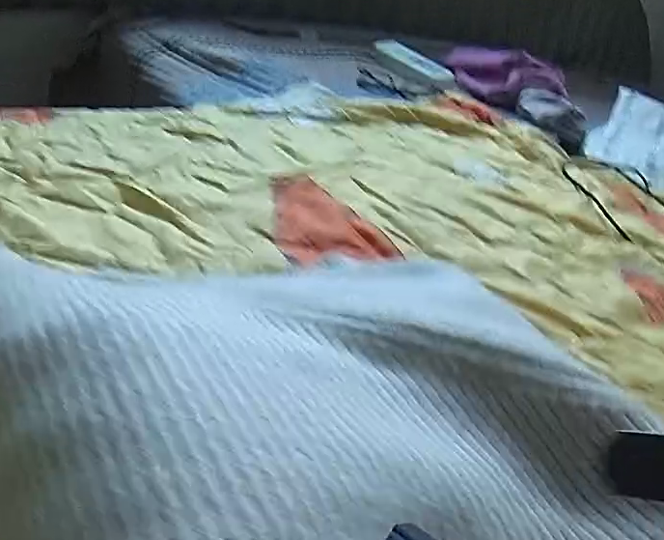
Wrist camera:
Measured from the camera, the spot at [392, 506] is 15.1 cm away.
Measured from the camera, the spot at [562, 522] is 16.4 cm away.
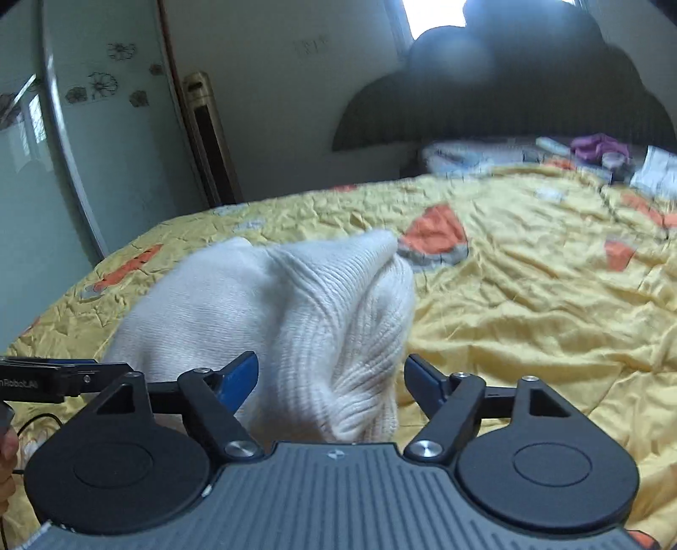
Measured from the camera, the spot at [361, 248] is 23.0 cm away.
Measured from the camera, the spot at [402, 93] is 117.2 cm away.
